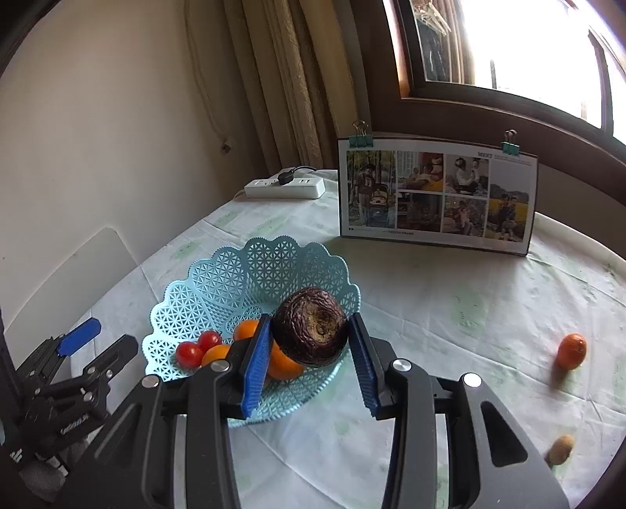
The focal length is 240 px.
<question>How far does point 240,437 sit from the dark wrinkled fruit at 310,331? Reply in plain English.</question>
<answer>In the real scene, the dark wrinkled fruit at 310,331 and point 240,437 are separated by 5.7 in, point to point.</answer>
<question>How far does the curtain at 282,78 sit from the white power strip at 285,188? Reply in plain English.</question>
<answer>In the real scene, the white power strip at 285,188 and the curtain at 282,78 are separated by 16.9 in, point to point.</answer>
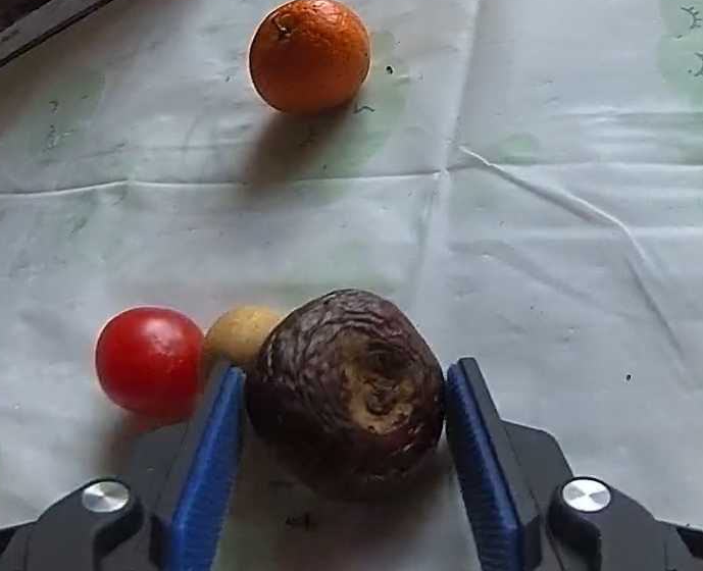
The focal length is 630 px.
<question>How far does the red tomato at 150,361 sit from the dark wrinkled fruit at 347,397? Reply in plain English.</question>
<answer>In the real scene, the dark wrinkled fruit at 347,397 and the red tomato at 150,361 are separated by 2.2 in, point to point.</answer>
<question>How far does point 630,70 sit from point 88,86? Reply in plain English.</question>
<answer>In the real scene, point 88,86 and point 630,70 are separated by 9.5 in, point to point.</answer>
